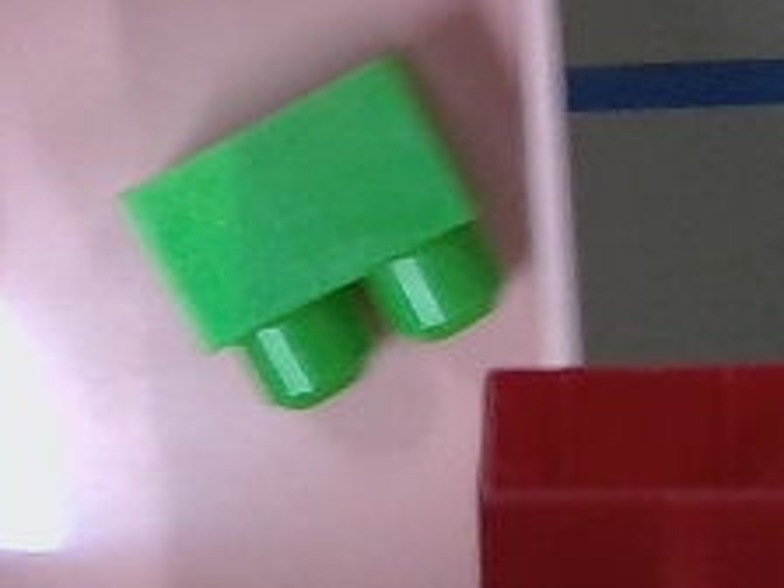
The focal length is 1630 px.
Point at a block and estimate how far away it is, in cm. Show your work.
Pixel: (334, 208)
Edges: (186, 313), (459, 172)
Apparent span = √((459 - 186)² + (313 - 172)²) = 307 px
Physical span ≈ 6.2 cm
Depth = focal length · physical span / apparent span = 1630 · 6.2 / 307 = 32.9 cm
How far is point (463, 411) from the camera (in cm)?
36.1
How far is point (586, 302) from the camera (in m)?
0.36
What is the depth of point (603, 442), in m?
0.16
